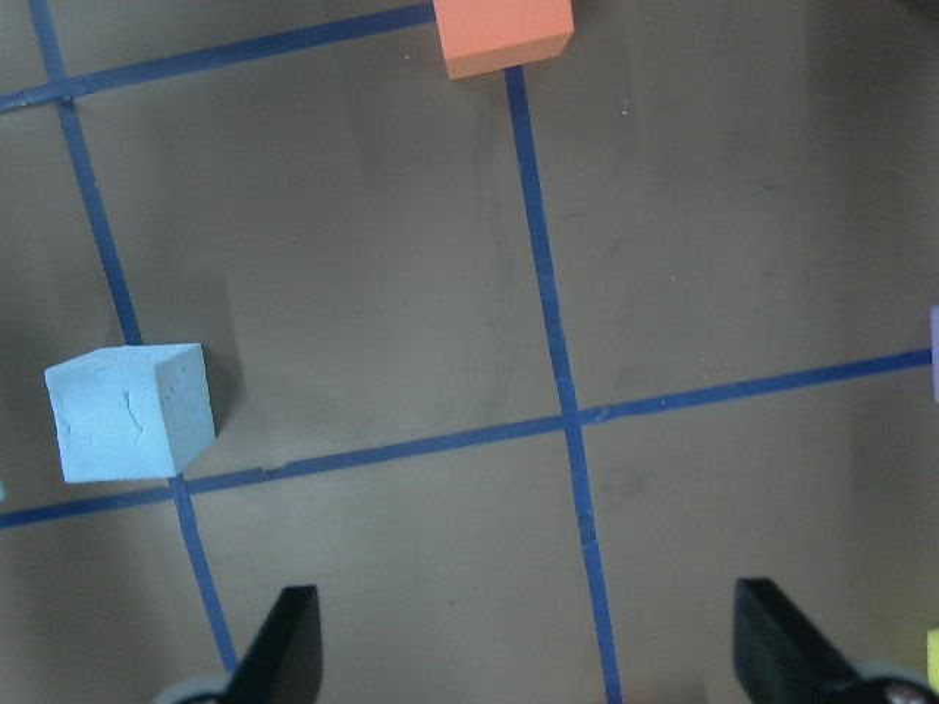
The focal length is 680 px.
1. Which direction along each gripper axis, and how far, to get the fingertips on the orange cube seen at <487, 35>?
left by 6 millimetres, up by 181 millimetres, forward by 164 millimetres
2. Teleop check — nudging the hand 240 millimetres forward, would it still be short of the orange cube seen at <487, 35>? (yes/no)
no
